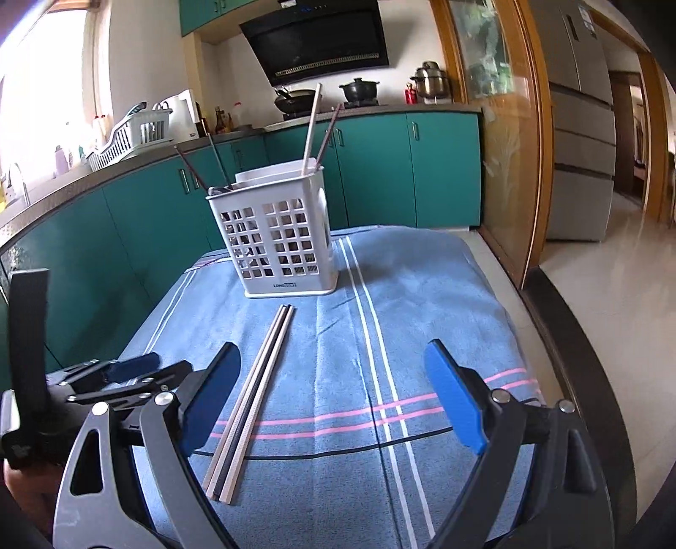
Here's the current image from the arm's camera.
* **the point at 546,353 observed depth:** 66.9 cm.
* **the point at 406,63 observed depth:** 136.0 cm.
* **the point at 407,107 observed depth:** 114.6 cm.
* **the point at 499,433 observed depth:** 5.2 cm.
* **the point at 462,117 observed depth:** 111.4 cm.
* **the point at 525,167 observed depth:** 77.9 cm.
